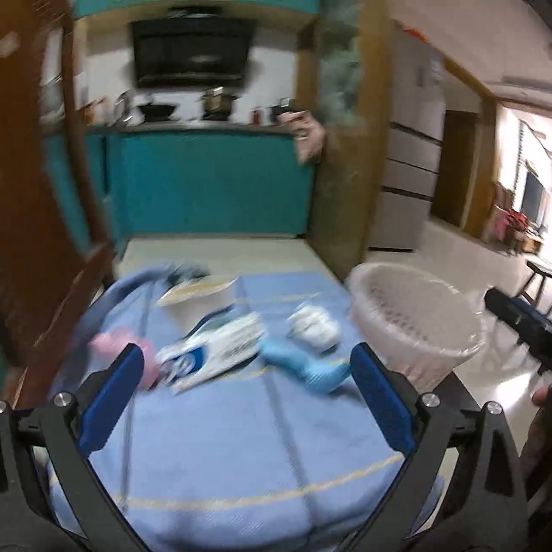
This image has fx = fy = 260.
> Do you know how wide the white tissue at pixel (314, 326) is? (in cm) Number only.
5.2
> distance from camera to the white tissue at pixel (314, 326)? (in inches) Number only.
13.2
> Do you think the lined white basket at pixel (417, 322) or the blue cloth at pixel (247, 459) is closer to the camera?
blue cloth
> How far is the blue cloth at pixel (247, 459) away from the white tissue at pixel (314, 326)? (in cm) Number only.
19.0
